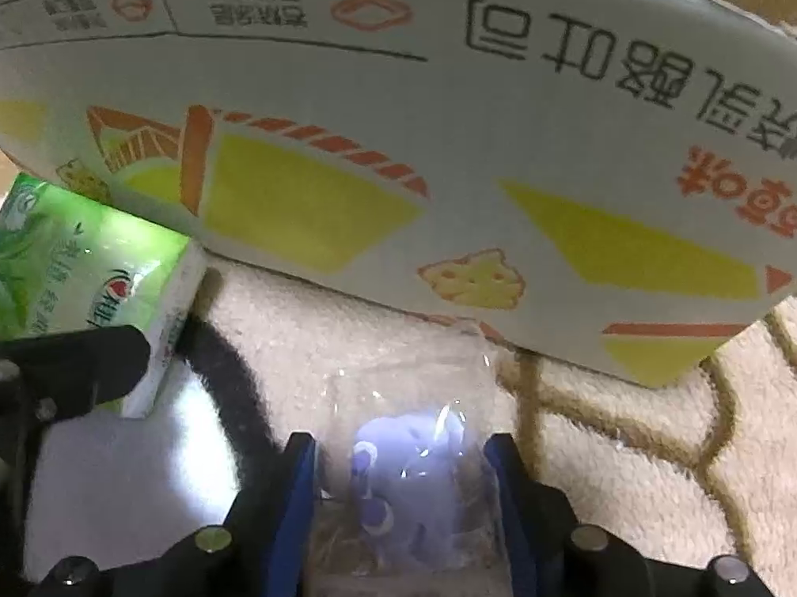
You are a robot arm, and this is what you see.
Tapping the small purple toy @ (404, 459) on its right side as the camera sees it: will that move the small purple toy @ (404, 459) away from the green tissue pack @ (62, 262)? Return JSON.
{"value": "no"}

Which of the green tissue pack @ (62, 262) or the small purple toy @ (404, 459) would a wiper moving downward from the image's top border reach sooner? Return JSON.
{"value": "the green tissue pack"}

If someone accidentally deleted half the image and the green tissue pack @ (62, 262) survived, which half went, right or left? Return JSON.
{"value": "right"}

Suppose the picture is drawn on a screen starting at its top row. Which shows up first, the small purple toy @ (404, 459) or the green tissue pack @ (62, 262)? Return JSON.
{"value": "the green tissue pack"}

